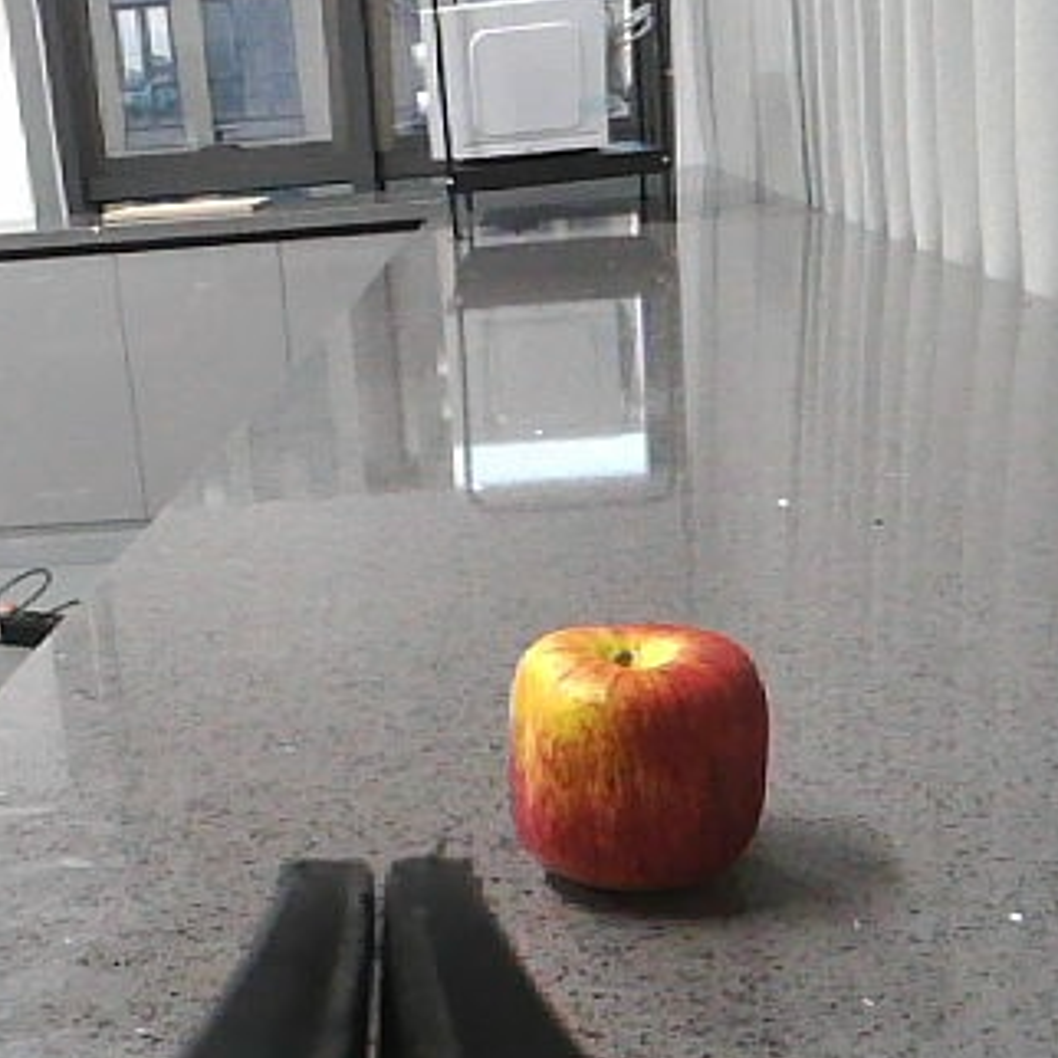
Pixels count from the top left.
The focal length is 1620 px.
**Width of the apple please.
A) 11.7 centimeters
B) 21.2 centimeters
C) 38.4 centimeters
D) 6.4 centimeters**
D

